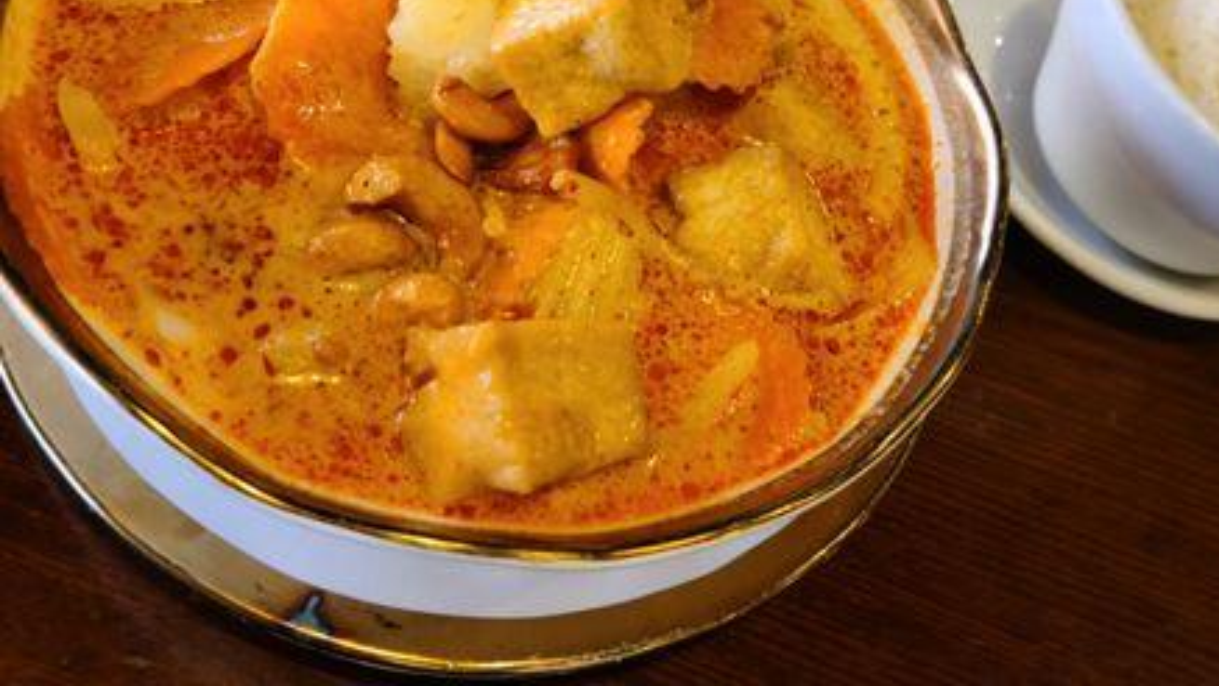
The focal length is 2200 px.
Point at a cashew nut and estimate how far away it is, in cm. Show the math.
Pixel: (425, 204)
Edge pixels: (366, 163), (483, 252)
Apparent size = √((483 − 366)² + (252 − 163)²) = 147 px
Physical size ≈ 2.8 cm
Depth = focal length × physical size ÷ apparent size = 2200 × 2.8 ÷ 147 = 41.9 cm
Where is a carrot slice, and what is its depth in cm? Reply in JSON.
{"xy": [330, 62], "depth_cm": 43.1}
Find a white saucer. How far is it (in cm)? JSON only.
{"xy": [1039, 202], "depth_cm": 51.5}
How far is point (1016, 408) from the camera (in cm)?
48.4
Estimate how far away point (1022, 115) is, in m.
0.539
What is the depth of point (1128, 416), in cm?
49.4
